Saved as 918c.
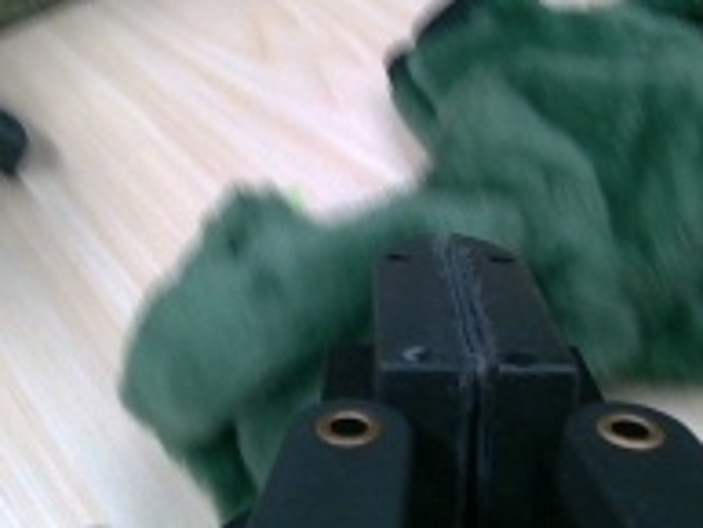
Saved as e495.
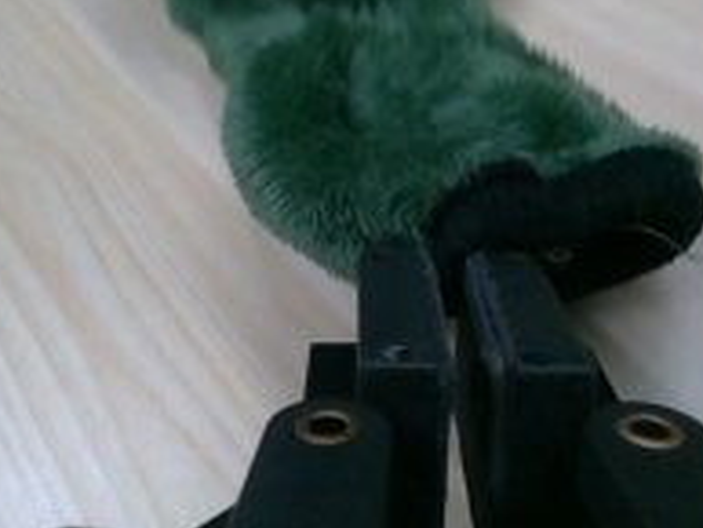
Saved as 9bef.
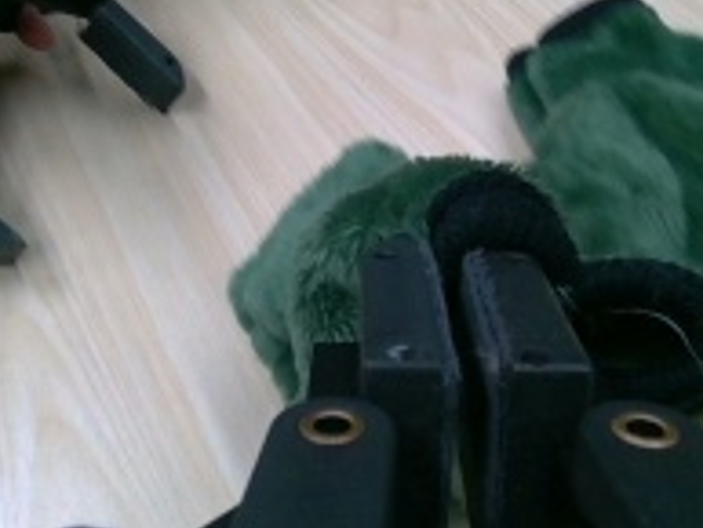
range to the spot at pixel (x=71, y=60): 325 mm
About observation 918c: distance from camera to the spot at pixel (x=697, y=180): 182 mm
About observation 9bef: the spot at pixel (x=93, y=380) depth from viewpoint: 228 mm
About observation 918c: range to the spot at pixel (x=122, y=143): 272 mm
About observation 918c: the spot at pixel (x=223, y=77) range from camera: 288 mm
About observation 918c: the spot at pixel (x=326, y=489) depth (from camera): 63 mm
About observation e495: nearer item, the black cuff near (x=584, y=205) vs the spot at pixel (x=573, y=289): the black cuff near (x=584, y=205)
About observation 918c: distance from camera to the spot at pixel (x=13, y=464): 200 mm
